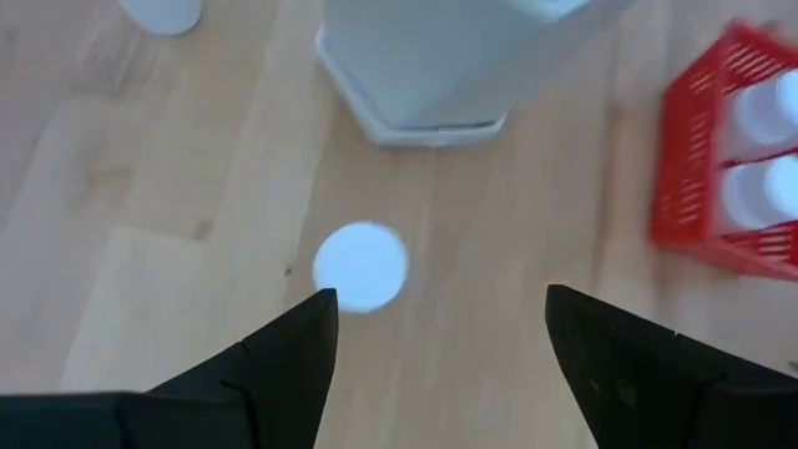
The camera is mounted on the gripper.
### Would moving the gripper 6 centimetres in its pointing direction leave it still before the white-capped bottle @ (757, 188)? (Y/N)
Y.

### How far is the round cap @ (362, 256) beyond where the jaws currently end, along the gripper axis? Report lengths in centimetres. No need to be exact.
5 centimetres.

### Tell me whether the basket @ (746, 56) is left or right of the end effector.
Right.

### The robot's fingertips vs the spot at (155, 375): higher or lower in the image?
The robot's fingertips are higher in the image.

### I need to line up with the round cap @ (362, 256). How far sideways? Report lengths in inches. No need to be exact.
1 inch left.

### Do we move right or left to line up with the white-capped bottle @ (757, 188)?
Right.

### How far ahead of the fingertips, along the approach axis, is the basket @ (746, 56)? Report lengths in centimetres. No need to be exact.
20 centimetres.

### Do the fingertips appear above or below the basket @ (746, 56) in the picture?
The fingertips appear below the basket @ (746, 56) in the picture.

